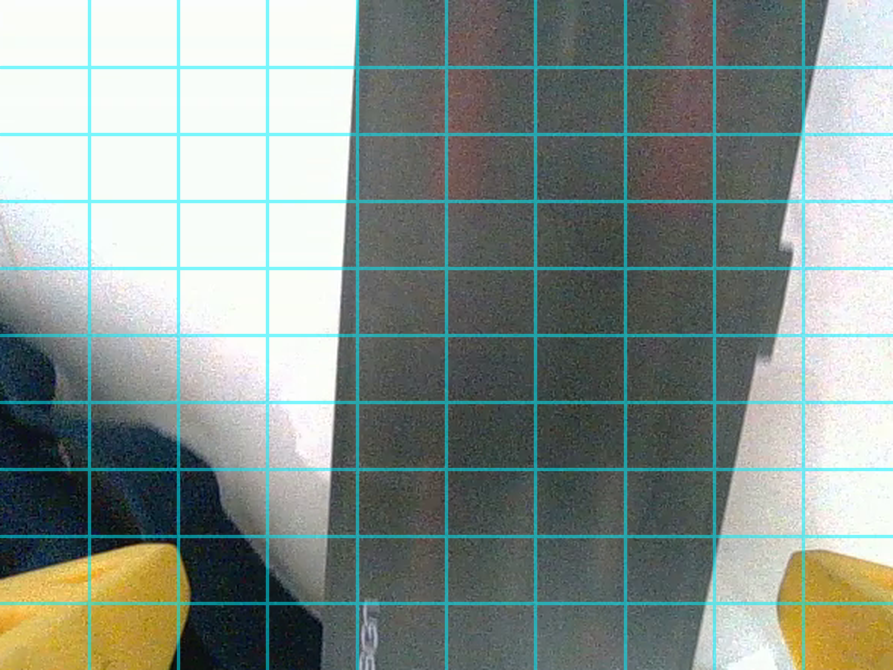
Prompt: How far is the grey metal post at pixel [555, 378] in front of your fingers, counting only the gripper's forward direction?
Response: 15 mm

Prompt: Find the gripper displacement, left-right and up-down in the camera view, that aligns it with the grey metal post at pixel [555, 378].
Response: 11 mm right; 27 mm up

